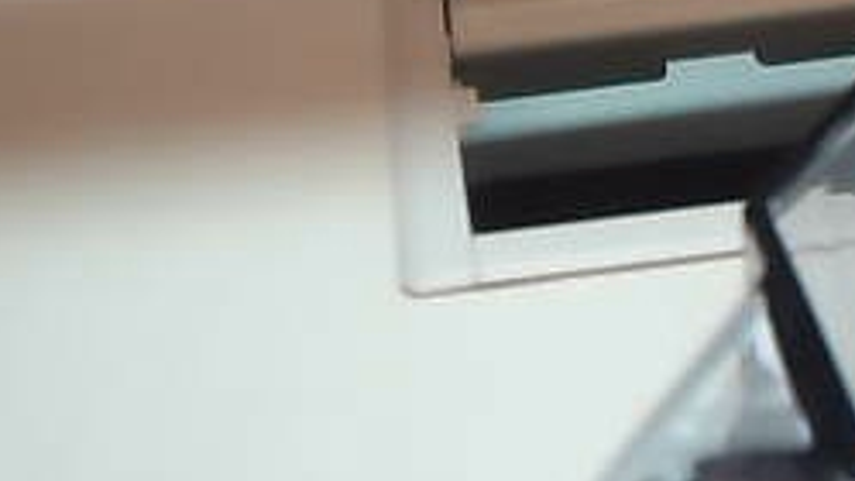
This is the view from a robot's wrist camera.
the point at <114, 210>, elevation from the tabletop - 0 millimeters
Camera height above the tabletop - 189 millimeters
